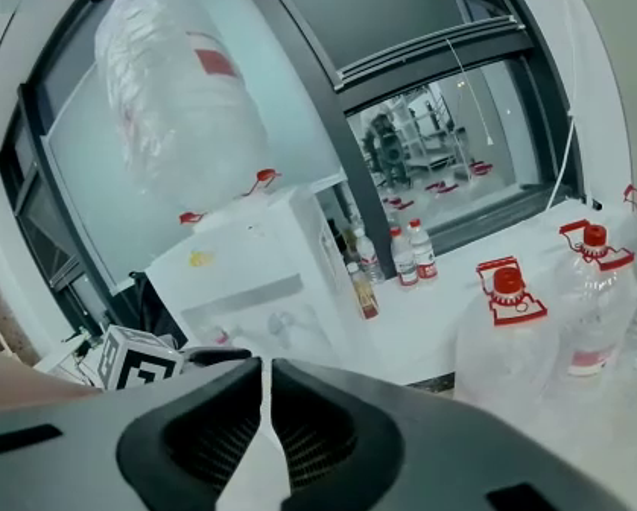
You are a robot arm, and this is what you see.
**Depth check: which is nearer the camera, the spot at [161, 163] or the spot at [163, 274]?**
The spot at [161, 163].

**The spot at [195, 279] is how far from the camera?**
33.9 centimetres.

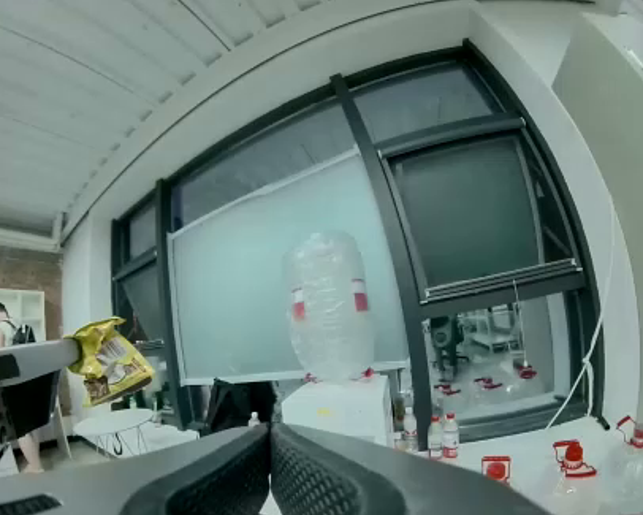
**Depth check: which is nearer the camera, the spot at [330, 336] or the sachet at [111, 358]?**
The sachet at [111, 358].

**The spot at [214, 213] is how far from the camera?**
177.8 centimetres.

